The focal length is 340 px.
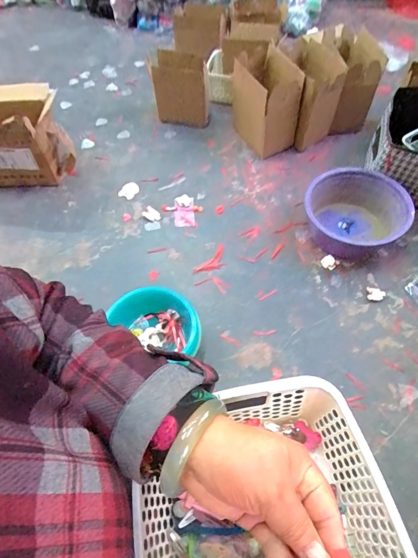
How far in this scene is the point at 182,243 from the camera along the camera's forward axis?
106.3 cm

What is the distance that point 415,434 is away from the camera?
727 mm

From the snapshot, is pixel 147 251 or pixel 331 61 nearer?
pixel 147 251

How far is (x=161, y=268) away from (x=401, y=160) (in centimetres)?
73.9

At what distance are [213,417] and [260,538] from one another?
8.7cm

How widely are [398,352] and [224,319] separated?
1.480ft

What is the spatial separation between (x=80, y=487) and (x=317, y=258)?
92.6 centimetres

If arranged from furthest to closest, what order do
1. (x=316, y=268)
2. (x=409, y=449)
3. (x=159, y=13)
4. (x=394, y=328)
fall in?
1. (x=159, y=13)
2. (x=316, y=268)
3. (x=394, y=328)
4. (x=409, y=449)

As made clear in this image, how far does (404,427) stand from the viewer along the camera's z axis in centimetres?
73.5

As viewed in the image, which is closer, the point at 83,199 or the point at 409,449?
the point at 409,449

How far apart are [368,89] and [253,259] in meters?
0.686

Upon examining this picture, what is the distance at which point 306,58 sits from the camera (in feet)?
4.052

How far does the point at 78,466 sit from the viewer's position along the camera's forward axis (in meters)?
0.190

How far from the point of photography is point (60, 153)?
120.7cm

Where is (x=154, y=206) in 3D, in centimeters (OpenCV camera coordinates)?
(-17.5, -22.2, 114.1)

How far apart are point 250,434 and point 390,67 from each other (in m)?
1.858

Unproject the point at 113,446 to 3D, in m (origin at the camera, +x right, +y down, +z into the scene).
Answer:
(-0.067, 0.118, 0.220)

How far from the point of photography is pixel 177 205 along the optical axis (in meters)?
1.150

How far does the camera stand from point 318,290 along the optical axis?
955mm

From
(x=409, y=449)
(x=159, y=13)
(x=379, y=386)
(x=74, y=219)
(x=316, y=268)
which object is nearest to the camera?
(x=409, y=449)

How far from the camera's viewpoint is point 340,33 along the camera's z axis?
4.391ft

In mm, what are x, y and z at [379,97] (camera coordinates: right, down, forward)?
(737, -759, 1608)
